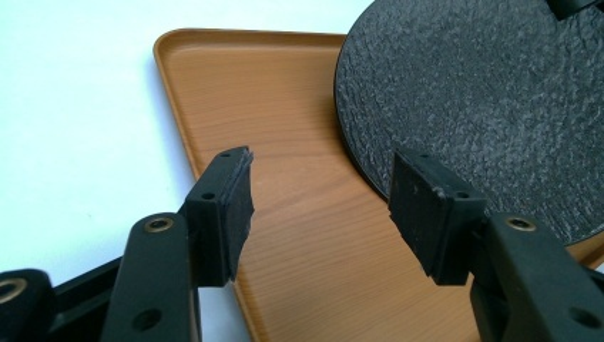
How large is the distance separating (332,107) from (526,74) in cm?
14.1

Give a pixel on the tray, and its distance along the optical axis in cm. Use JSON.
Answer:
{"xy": [285, 116], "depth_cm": 22.1}

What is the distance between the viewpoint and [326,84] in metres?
0.262

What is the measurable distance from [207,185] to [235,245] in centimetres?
1.9

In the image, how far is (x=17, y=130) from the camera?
15.3cm

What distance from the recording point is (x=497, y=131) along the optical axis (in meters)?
0.215

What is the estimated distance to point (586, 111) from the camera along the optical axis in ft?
0.698

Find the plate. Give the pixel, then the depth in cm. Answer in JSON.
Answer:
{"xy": [486, 93], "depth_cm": 21.9}

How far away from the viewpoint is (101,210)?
5.56 inches

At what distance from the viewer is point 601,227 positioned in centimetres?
19.7

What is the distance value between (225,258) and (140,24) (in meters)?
0.234

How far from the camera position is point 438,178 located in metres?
0.084

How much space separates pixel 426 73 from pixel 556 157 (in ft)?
0.345

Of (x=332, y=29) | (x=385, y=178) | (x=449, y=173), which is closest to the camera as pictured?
(x=449, y=173)

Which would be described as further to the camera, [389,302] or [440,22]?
[440,22]

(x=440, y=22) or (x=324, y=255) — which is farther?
(x=440, y=22)

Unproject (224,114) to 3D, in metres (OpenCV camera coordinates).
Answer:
(-0.050, -0.037, 0.203)

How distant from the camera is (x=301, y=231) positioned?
0.165 meters

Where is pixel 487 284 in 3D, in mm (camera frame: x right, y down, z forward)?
(43, 26, 70)
